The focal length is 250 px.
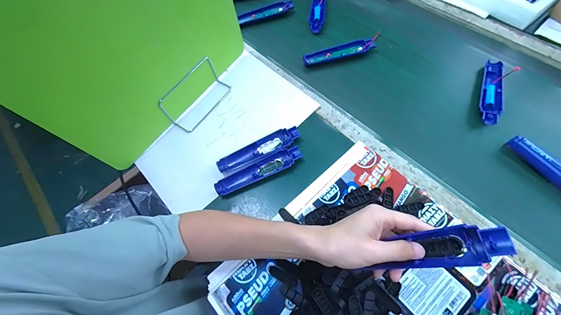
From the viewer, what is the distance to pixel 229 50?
0.571 metres

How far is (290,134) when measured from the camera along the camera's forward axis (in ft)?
1.622

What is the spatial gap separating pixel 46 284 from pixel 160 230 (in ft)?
0.422

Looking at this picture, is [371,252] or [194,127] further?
[194,127]

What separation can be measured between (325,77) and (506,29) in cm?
43.4

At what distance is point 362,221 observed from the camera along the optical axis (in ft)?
0.941

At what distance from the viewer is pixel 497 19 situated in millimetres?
591

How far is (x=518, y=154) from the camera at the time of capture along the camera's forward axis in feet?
1.476

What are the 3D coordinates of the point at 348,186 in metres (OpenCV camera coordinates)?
(0.122, 0.053, 0.443)

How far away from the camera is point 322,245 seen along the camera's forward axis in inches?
11.27

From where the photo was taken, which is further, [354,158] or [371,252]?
[354,158]

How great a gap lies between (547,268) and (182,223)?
21.67 inches

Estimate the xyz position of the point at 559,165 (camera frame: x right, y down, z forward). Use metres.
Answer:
(0.478, 0.014, 0.420)

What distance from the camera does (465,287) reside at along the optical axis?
36.6 centimetres

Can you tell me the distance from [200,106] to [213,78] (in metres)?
0.074

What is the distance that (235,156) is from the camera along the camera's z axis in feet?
1.603

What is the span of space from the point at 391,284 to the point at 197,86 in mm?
520

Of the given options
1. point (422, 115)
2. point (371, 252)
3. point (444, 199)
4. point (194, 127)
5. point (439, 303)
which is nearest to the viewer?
point (371, 252)

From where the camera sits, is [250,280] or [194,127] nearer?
[250,280]

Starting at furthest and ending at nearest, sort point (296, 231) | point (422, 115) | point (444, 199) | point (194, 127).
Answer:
point (422, 115), point (194, 127), point (444, 199), point (296, 231)

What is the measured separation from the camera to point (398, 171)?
1.506ft

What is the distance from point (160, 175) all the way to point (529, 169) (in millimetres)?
700

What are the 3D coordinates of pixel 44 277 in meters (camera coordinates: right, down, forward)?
(-0.208, 0.106, 0.216)
